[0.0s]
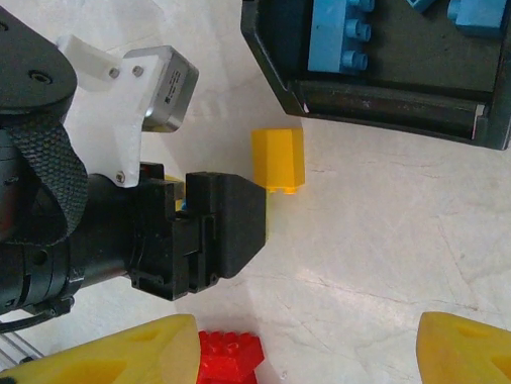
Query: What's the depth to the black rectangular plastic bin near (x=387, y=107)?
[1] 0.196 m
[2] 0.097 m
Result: [1] 0.196 m
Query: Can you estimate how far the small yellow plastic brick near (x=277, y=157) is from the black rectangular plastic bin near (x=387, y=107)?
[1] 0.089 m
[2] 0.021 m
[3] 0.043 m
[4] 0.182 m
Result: [1] 0.089 m
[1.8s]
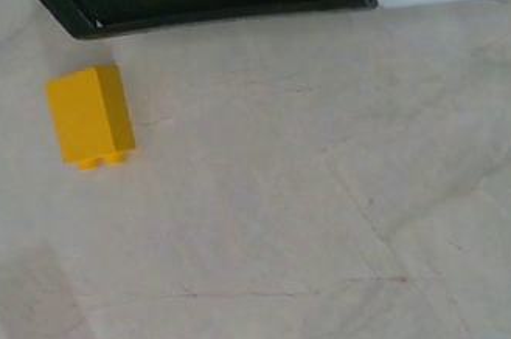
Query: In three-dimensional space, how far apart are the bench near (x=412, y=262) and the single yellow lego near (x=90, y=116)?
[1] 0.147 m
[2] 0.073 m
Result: [1] 0.147 m
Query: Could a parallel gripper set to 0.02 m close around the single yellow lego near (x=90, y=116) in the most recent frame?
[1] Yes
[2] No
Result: [2] No
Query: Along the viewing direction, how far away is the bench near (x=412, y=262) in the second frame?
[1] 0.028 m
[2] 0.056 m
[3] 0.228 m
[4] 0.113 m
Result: [3] 0.228 m
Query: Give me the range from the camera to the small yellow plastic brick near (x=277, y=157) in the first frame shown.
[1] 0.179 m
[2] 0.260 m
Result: [2] 0.260 m
